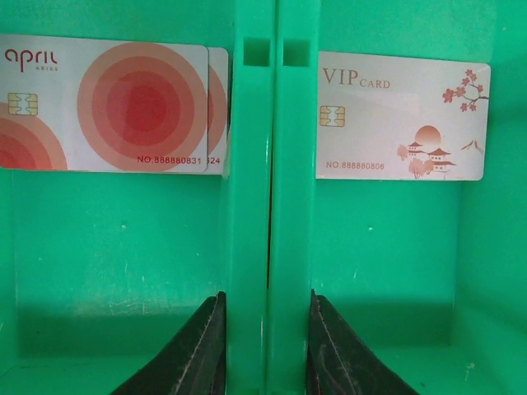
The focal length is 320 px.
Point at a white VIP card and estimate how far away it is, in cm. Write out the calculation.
Location: (401, 118)
Edges: (397, 179), (405, 58)
Size in pixels = √((405 - 397)² + (179 - 58)²) = 121 px
True size ≈ 5.3 cm
Distance from the camera = focal length × true size / size in pixels = 320 × 5.3 / 121 = 14.0 cm
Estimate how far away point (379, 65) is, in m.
0.138
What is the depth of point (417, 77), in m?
0.140
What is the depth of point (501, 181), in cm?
14.2
